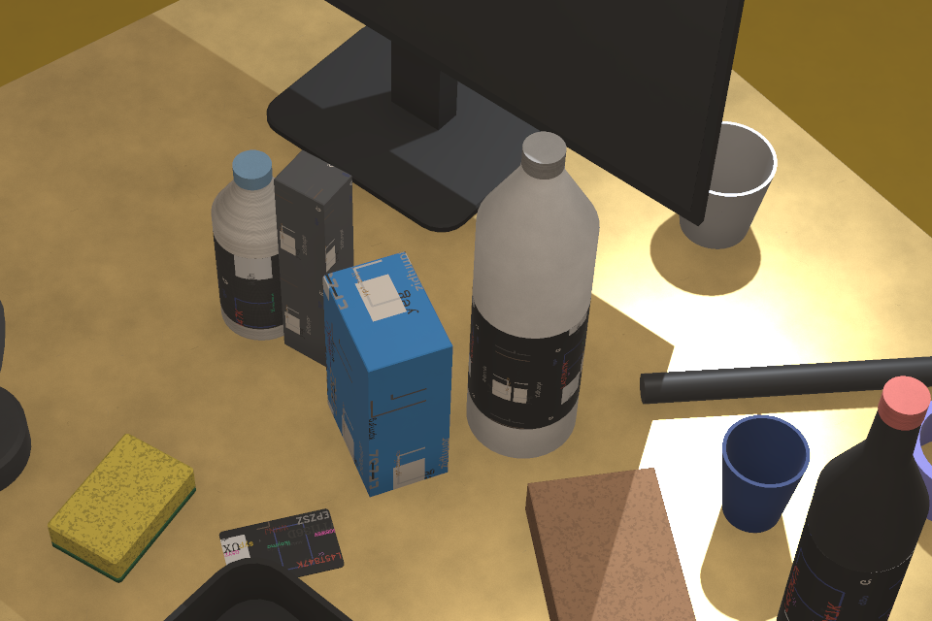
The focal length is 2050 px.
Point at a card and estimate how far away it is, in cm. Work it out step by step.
Position in the image: (288, 542)
Opposite edges: (225, 562), (336, 537)
Apparent size = √((336 − 225)² + (562 − 537)²) = 114 px
Actual size ≈ 8.6 cm
Distance = focal length × actual size / apparent size = 2050 × 8.6 / 114 = 154.6 cm
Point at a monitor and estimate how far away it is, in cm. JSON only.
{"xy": [536, 67], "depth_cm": 164.6}
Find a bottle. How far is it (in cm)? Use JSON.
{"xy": [863, 518], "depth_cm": 134.4}
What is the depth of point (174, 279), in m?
1.711
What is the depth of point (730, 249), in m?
1.750
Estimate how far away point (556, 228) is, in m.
1.417
